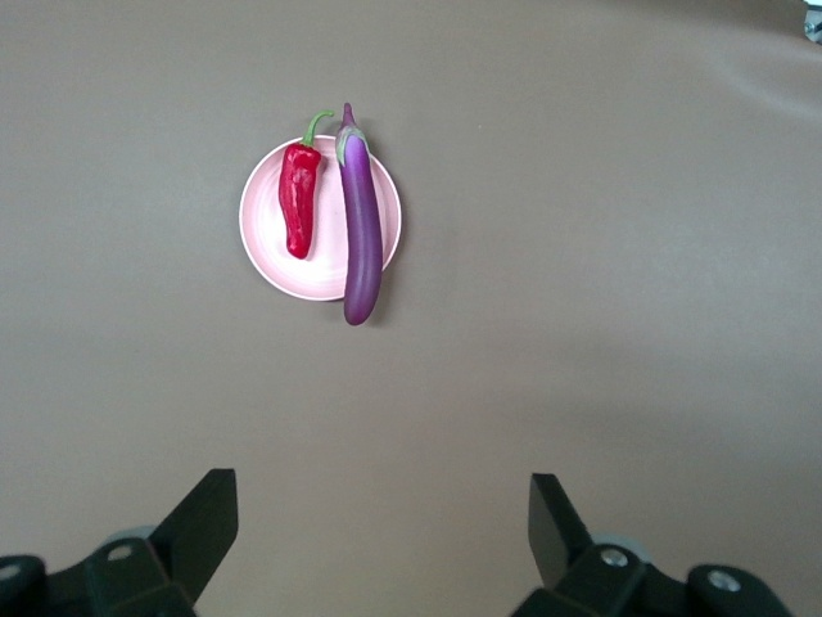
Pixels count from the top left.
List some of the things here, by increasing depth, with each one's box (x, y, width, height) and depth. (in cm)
- purple eggplant: [335, 103, 48, 222], 55.6 cm
- red chili pepper: [279, 111, 55, 149], 58.0 cm
- pink plate: [239, 135, 162, 166], 62.6 cm

